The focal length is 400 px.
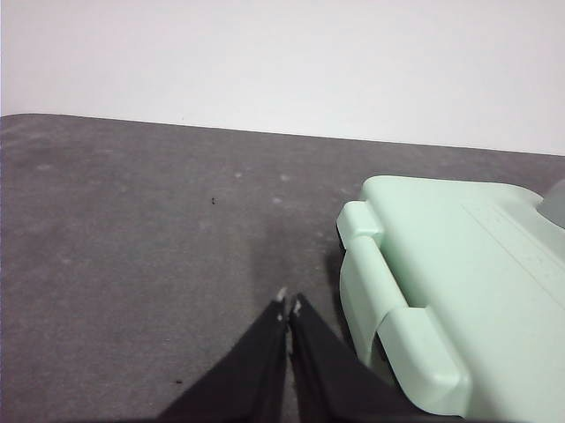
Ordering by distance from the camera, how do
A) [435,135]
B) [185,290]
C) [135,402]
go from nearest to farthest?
[135,402]
[185,290]
[435,135]

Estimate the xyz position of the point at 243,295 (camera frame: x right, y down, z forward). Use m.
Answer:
(-0.038, 0.069, 0.328)

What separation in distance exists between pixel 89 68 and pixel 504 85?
70.3 cm

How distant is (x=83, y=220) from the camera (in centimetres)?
39.6

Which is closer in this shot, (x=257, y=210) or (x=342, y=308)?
(x=342, y=308)

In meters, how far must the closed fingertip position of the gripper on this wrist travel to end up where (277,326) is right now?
0.03

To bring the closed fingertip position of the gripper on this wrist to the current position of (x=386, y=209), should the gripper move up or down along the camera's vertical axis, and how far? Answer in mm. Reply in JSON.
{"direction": "up", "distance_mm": 32}

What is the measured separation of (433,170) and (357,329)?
1.461ft

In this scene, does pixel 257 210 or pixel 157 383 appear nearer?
pixel 157 383

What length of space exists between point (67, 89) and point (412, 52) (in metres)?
0.57

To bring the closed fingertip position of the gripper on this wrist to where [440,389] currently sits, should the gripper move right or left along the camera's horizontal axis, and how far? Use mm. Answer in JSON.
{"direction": "right", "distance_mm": 66}

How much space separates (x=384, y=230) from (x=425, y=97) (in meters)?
0.51

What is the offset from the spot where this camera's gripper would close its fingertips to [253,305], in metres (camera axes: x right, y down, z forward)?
(-0.029, 0.045, 0.196)

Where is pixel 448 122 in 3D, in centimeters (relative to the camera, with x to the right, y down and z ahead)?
(29.5, -16.7, 74.4)

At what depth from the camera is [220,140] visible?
649mm

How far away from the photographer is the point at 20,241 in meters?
0.35

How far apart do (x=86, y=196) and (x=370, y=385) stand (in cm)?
43.6

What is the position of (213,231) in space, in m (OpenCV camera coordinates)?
(-0.078, 0.020, 0.408)

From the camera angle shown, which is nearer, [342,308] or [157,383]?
[157,383]

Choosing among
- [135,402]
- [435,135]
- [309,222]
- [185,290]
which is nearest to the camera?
[135,402]

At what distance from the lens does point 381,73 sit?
0.69 m

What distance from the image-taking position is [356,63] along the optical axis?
2.210 feet

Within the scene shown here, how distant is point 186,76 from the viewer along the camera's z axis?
65.7cm

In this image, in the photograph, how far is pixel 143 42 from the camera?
62.6cm

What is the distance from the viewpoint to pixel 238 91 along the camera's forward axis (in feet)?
2.23

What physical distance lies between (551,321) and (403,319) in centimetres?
7.3

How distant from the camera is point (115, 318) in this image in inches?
11.43
